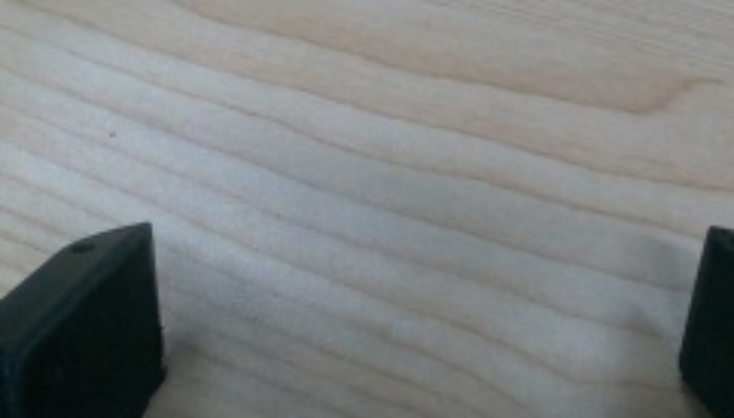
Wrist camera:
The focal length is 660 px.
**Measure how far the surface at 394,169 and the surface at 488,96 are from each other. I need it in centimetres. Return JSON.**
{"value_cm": 2.4}

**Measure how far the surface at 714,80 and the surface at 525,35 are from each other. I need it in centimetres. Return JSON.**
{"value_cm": 3.7}

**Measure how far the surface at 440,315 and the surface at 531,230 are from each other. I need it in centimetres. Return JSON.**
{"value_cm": 2.2}

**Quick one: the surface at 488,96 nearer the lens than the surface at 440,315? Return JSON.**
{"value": false}

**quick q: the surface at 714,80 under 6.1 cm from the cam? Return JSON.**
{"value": false}

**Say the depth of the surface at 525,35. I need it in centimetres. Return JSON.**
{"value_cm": 13.3}

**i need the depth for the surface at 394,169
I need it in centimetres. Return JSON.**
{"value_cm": 11.7}

